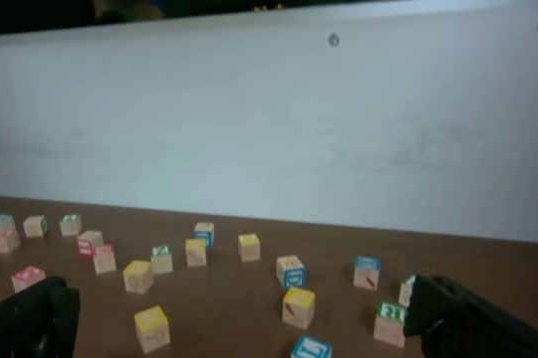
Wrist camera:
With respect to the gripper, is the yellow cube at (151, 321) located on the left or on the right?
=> Left, as far as I can tell.
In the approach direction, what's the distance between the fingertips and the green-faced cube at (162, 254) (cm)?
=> About 33.3 cm.
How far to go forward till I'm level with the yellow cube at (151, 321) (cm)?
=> 18.9 cm ahead.
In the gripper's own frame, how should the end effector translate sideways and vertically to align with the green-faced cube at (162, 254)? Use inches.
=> The in-plane displacement from the gripper axis to the green-faced cube at (162, 254) amounts to 4.0 in to the left and 9.6 in down.
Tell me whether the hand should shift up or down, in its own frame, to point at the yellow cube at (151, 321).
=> For pointing at the yellow cube at (151, 321), the required vertical shift in the end effector's frame is down.
